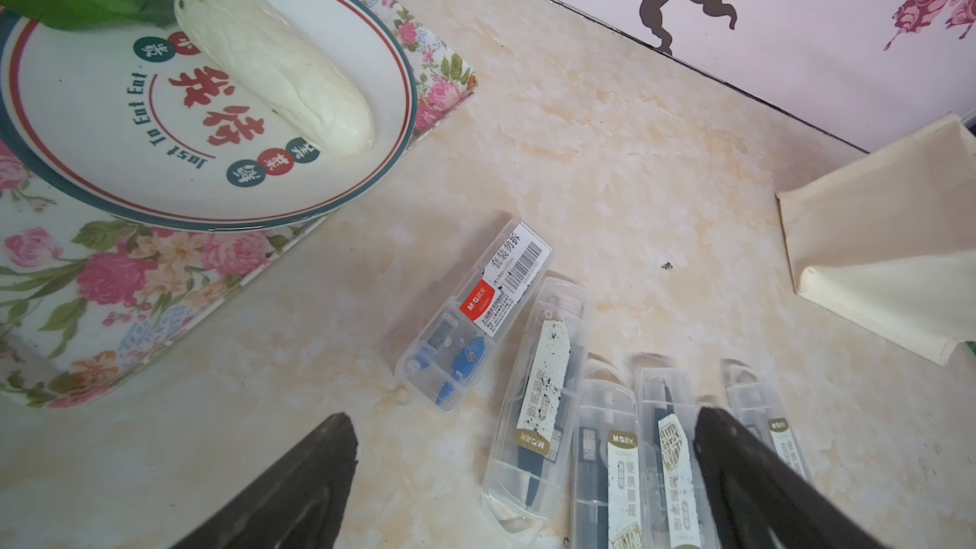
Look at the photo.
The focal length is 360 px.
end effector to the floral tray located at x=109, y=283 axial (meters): 0.081
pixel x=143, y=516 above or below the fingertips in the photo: below
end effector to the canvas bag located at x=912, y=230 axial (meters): 0.206
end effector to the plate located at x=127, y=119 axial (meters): 0.137
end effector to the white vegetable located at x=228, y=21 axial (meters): 0.158
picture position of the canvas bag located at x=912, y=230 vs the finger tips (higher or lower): higher
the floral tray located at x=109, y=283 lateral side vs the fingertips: left
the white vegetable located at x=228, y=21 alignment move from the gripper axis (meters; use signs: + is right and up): [-0.157, 0.095]
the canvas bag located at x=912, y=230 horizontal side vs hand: right
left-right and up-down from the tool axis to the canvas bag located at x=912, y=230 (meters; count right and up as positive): [0.325, -0.047]
